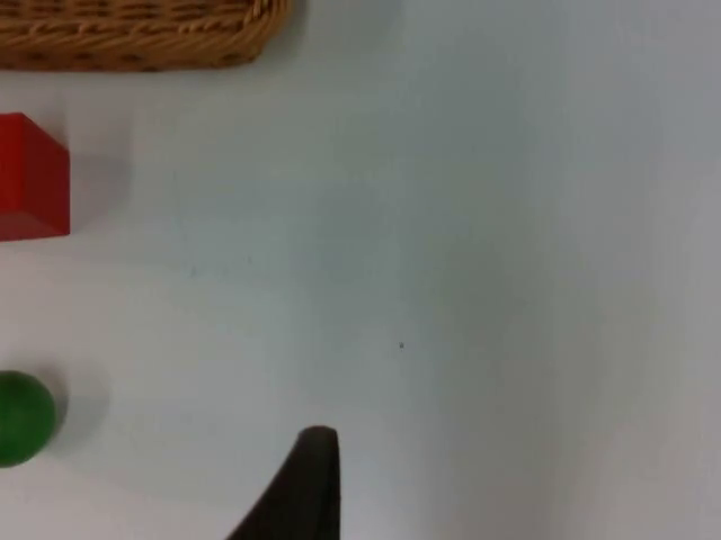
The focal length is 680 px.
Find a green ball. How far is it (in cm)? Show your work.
Position in the image: (23, 417)
Edges: (30, 375), (30, 458)
Size in pixels = 458 - 375 = 83 px
Real size ≈ 3.9 cm
Distance = focal length * real size / size in pixels = 680 * 3.9 / 83 = 32.0 cm
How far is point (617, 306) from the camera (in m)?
0.353
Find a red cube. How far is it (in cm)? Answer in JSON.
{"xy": [30, 179], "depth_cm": 32.6}
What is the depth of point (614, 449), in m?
0.338
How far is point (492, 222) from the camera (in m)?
0.364
